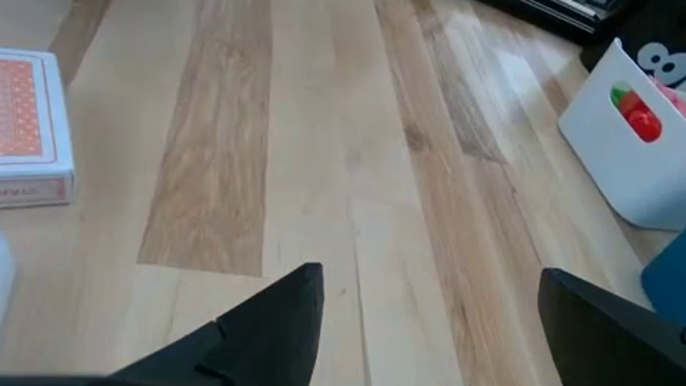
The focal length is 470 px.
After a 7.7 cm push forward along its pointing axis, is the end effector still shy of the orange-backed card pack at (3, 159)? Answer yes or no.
No.
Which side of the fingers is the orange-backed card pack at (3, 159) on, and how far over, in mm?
140 mm left.
